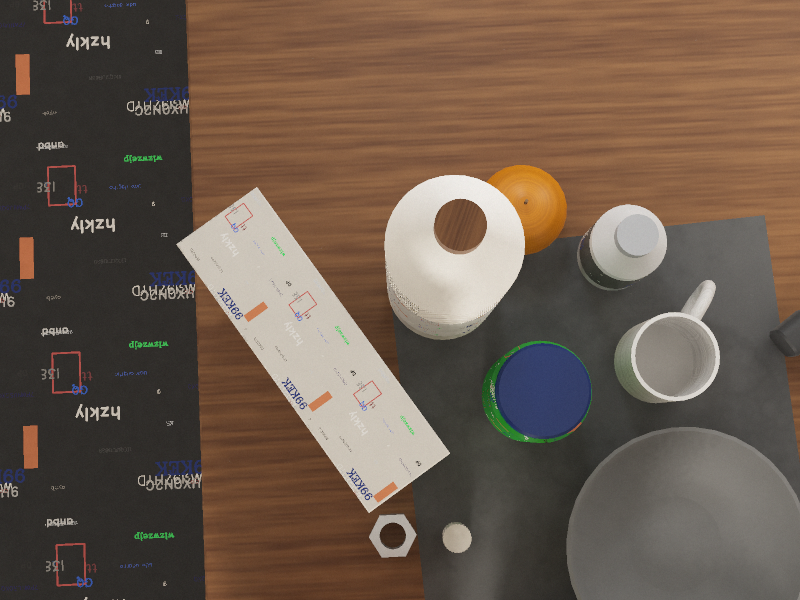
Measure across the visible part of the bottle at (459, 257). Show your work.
Real size ≈ 8.6 cm
Endpoints: (385, 257), (523, 257)
Size in pixels = 523 − 385 = 138 px
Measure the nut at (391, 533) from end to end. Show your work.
Real size ≈ 3.6 cm
Endpoints: (380, 515), (405, 555)
Size in pixels = √((405 − 380)² + (555 − 515)²) = 47 px
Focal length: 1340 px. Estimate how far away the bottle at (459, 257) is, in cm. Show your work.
Distance = focal length × real size ÷ size in pixels = 1340 × 8.6 ÷ 138 = 83.5 cm
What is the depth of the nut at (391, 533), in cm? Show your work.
Distance = focal length × real size ÷ size in pixels = 1340 × 3.6 ÷ 47 = 102.6 cm
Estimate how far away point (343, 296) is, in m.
1.07
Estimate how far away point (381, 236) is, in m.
1.07
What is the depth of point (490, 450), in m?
1.05
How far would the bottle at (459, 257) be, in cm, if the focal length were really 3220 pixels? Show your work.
Distance = focal length × real size ÷ size in pixels = 3220 × 8.6 ÷ 138 = 200.7 cm
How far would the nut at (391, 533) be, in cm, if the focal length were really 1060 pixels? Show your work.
Distance = focal length × real size ÷ size in pixels = 1060 × 3.6 ÷ 47 = 81.2 cm
